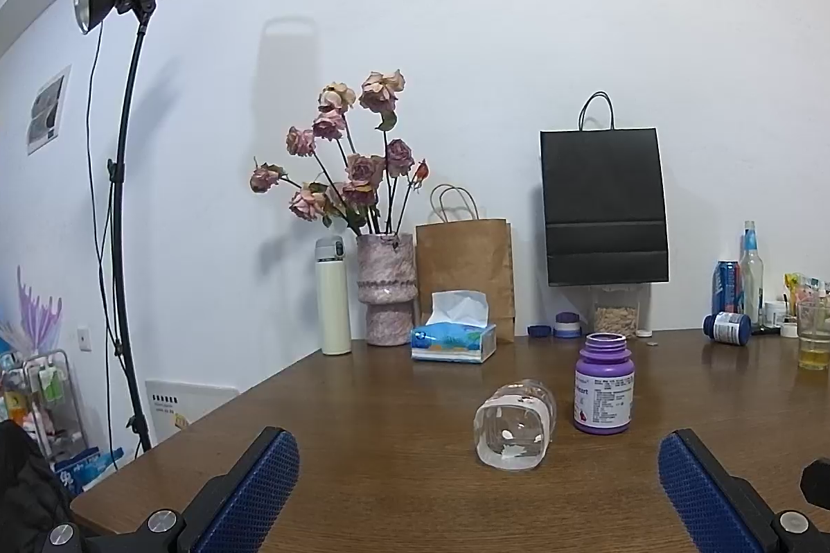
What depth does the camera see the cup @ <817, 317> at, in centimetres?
approximately 53.0 cm

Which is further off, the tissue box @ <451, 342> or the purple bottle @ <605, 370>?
the tissue box

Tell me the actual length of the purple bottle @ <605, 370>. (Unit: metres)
approximately 0.105 m

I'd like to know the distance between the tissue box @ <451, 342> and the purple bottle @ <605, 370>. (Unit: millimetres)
approximately 368 mm

